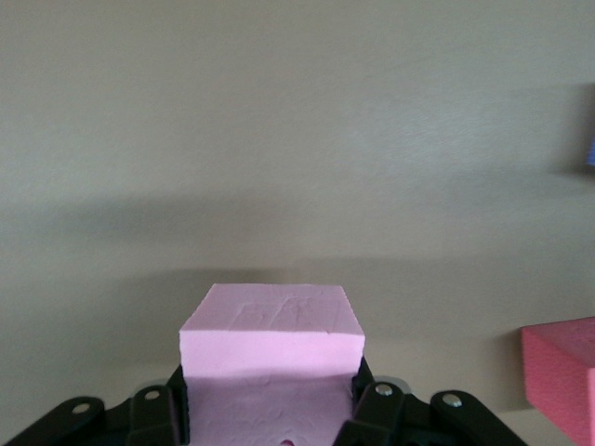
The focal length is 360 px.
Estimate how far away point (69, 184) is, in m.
0.241
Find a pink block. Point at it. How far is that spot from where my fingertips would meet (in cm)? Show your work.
Where the fingertips would meet: at (276, 355), depth ~ 16.4 cm
Pink block: at (559, 348), depth ~ 23.5 cm
Forward = object depth - fingertip depth = 23.5 - 16.4 = 7.1 cm
Right of the fingertips ~ 18.2 cm
Down from the fingertips ~ 2.2 cm
Distance = sqrt(forward**2 + right**2 + down**2) = sqrt(7.1**2 + 18.2**2 + 2.2**2) = 19.7 cm
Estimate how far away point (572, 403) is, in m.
0.229
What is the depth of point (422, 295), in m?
0.260
